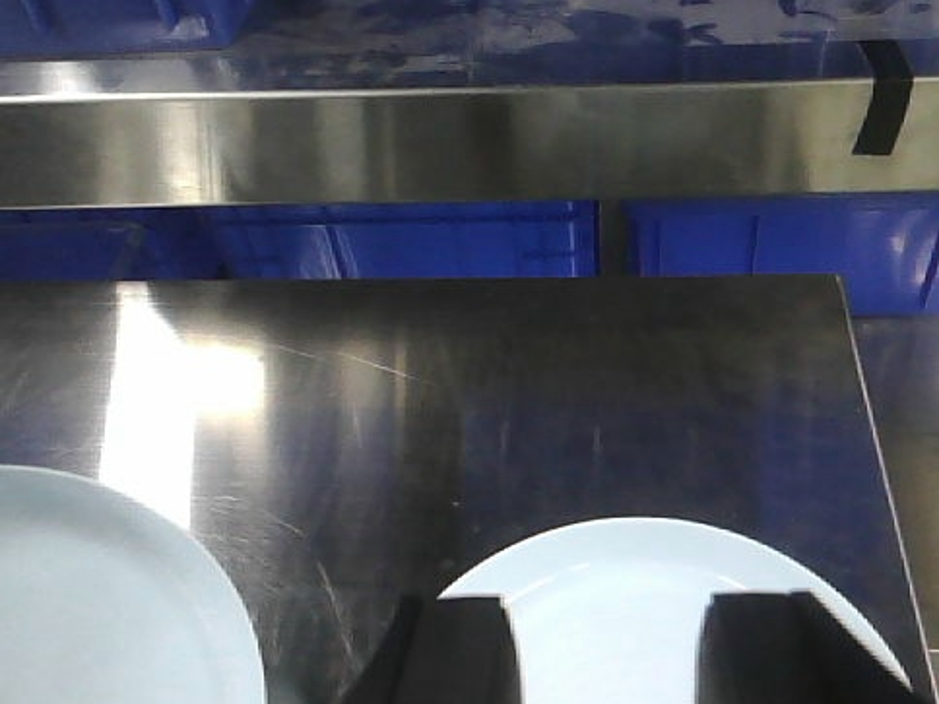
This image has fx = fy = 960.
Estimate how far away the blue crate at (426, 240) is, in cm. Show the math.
True size: about 37.9 cm
Endpoints: (218, 242), (594, 239)
Size in the image = sqrt((594 - 218)^2 + (242 - 239)^2) = 376 px
Depth = focal length * true size / size in the image = 960 * 37.9 / 376 = 96.8 cm
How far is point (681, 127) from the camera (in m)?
0.433
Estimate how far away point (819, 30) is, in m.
0.464
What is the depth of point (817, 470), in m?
0.398
